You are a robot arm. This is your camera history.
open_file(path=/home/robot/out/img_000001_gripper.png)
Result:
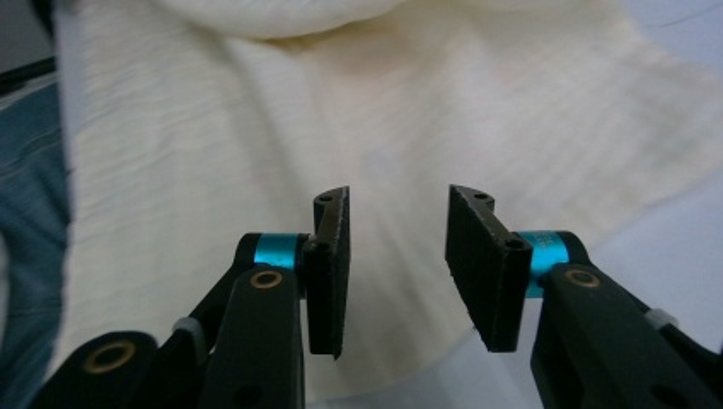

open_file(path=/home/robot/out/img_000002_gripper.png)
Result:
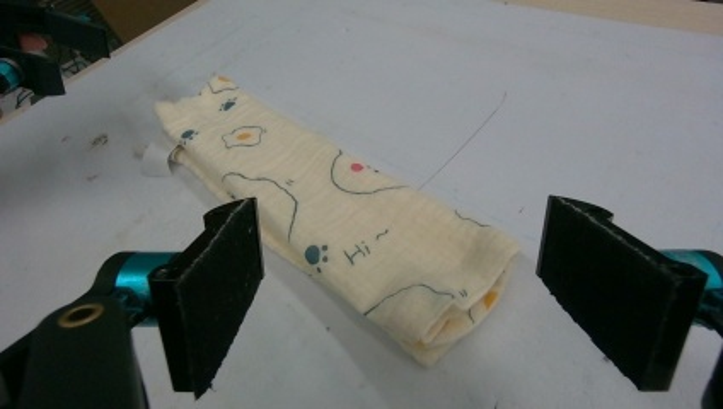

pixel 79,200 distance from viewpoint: 30.2 centimeters
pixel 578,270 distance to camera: 8.6 centimeters
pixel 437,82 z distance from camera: 28.3 centimeters
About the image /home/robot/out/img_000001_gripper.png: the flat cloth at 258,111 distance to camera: 17.5 centimeters
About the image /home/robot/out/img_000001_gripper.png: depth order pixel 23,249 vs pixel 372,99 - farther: Pixel 23,249
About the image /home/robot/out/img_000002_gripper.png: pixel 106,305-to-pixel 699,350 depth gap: 8.0 centimeters
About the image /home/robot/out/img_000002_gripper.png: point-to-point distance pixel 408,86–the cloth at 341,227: 15.0 centimeters
